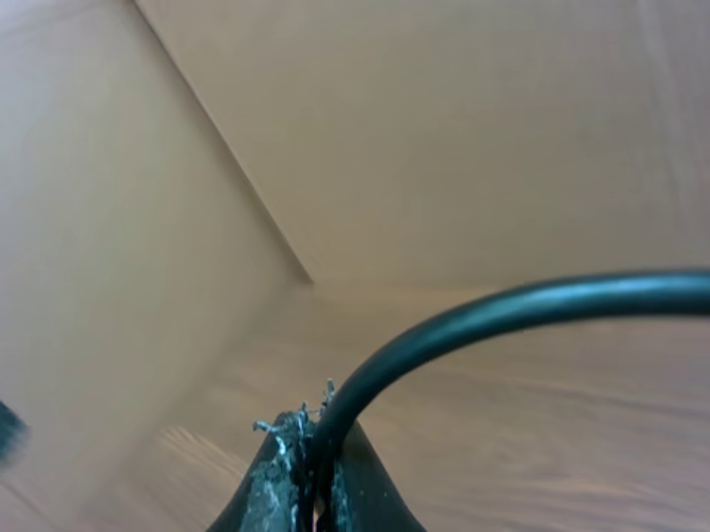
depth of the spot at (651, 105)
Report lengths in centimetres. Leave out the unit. 44.7
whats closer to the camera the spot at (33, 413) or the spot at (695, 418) spot at (695, 418)
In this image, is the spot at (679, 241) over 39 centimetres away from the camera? yes
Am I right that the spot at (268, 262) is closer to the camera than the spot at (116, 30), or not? no
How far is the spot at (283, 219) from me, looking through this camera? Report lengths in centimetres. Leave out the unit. 92.2
